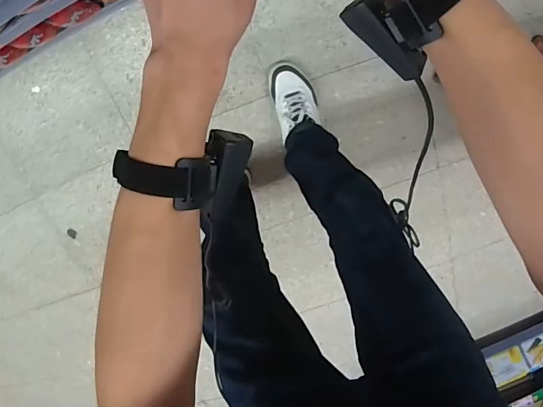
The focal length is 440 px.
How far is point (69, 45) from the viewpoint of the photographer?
98.1 cm

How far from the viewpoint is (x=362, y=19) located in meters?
0.289

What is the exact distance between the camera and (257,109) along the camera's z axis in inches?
45.20

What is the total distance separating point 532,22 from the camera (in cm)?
99.4

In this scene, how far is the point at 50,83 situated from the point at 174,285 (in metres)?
0.978

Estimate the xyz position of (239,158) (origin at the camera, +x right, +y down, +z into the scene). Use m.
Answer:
(-0.025, -0.035, 0.333)

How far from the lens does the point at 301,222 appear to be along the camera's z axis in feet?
4.343

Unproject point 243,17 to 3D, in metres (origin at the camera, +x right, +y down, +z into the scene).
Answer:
(-0.020, -0.132, 0.289)

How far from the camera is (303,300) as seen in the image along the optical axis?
1.490 metres

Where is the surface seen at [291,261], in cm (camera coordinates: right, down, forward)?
(6.4, 18.6, 138.8)

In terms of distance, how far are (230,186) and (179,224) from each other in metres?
0.064

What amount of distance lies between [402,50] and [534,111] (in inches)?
4.39

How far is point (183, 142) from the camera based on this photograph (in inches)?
11.04

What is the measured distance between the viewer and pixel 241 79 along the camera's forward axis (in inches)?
41.77

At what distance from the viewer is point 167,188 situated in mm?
285
